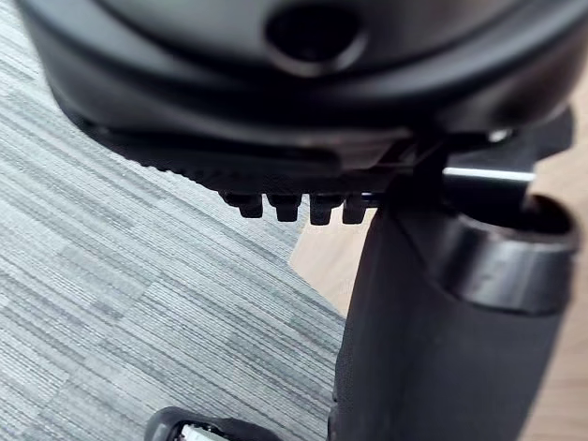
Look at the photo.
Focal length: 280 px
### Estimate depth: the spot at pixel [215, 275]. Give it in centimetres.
About 48.1 cm from the camera.

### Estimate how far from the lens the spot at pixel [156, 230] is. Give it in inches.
19.5 in.

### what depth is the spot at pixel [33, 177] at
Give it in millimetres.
493 mm.

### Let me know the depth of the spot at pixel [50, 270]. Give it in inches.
The camera is 17.1 in from the spot at pixel [50, 270].

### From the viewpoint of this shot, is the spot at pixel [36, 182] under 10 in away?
no

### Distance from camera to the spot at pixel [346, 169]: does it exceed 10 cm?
no

